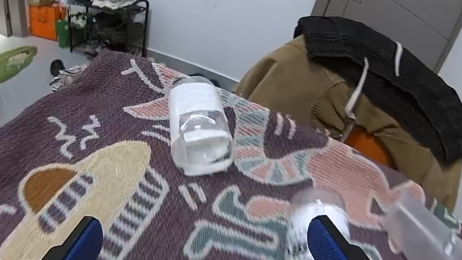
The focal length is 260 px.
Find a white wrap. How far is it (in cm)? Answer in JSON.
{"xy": [194, 98], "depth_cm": 27.4}
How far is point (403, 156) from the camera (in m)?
0.418
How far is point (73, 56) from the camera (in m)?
1.788
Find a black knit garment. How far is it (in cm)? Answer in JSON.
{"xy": [379, 67], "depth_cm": 43.0}
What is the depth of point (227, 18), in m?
1.474
